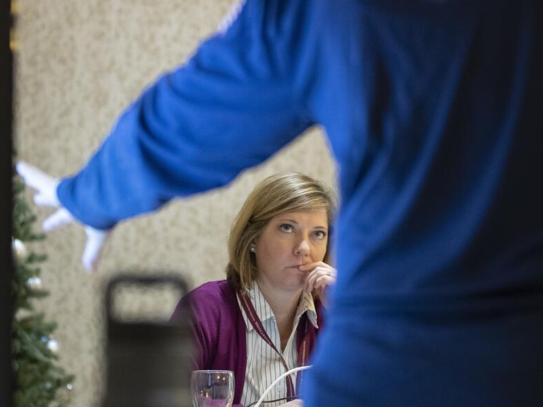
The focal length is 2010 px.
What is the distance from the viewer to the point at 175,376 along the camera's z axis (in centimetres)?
123

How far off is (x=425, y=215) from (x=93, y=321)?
274 inches

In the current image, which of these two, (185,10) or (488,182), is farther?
(185,10)

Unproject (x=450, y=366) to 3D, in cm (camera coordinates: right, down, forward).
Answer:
(13, 12, 151)

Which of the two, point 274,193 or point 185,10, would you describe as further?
point 185,10

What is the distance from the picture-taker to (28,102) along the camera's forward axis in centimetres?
857

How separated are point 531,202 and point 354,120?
0.69 feet

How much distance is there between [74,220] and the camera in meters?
2.20

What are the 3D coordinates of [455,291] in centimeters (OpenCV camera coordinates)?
(14, 7, 153)

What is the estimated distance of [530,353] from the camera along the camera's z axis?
1.48m

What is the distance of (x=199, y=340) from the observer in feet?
17.5

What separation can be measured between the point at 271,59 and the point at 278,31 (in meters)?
0.05

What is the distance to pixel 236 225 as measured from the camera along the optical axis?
588 cm

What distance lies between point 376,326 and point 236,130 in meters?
0.55

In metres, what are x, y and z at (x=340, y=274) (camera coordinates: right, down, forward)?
(0.06, 0.06, 1.73)

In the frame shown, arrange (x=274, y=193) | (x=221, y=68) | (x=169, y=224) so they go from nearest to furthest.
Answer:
(x=221, y=68) < (x=274, y=193) < (x=169, y=224)

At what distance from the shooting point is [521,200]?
59.9 inches

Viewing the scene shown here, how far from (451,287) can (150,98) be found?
0.68 m

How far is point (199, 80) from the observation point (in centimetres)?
205

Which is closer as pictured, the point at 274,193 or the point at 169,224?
the point at 274,193

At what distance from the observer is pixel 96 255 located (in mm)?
2245

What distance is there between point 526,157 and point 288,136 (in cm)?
64

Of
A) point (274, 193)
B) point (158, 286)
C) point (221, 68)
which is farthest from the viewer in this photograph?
point (274, 193)
